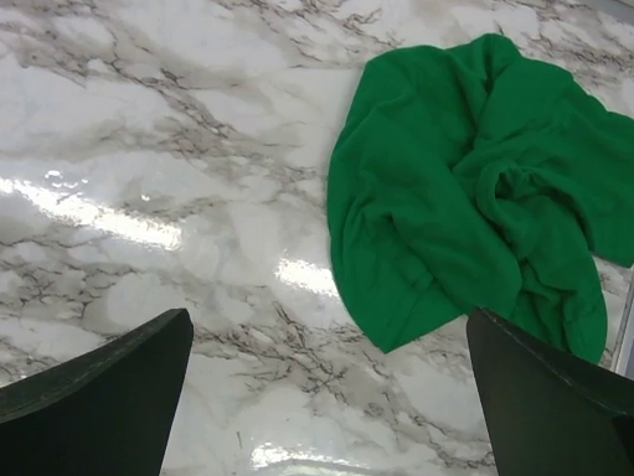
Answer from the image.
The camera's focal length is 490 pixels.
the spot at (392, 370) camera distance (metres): 0.384
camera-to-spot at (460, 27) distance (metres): 0.418
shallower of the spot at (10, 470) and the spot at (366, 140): spot at (10, 470)
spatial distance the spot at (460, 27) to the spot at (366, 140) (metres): 0.160
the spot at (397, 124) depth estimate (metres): 0.342
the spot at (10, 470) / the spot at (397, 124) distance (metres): 0.310
